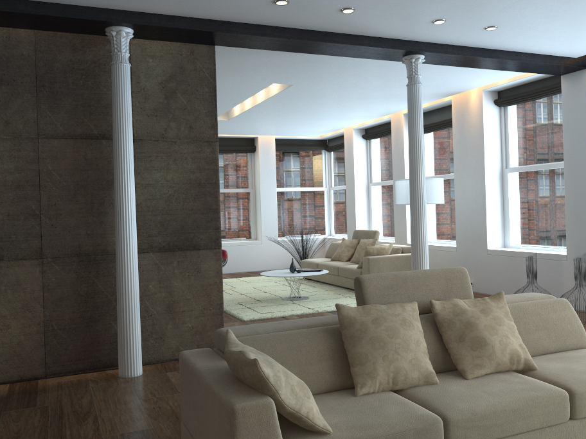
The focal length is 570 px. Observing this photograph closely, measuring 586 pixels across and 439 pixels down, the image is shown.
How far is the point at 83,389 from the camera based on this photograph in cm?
443

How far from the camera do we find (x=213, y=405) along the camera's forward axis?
2.45 m

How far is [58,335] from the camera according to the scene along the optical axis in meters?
4.80

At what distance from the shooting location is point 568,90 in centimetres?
691

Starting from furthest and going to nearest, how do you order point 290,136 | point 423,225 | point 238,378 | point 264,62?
1. point 290,136
2. point 264,62
3. point 423,225
4. point 238,378

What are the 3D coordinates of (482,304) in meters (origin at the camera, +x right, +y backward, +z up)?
(1.13, -3.40, -0.51)

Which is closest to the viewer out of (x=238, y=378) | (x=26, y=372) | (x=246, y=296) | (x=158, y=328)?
(x=238, y=378)

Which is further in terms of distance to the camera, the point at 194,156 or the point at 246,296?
the point at 246,296

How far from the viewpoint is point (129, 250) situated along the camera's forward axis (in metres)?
4.73

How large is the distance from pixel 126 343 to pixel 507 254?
546 cm

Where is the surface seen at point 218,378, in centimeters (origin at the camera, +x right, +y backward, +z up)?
(-33, -258, -72)

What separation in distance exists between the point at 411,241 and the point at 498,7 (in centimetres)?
239

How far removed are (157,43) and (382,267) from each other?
4975 millimetres

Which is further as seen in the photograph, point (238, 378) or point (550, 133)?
point (550, 133)

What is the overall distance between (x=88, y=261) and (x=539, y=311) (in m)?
3.56

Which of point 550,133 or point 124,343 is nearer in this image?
point 124,343

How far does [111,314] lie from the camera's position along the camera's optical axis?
16.3 ft

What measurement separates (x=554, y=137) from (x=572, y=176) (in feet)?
2.95

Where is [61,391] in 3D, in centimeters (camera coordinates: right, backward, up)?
(-178, -440, -132)

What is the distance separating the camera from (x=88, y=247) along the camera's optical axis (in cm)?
489

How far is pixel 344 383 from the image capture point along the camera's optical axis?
2983 millimetres

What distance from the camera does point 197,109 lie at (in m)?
5.26

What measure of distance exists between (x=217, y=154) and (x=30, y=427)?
2.73 metres
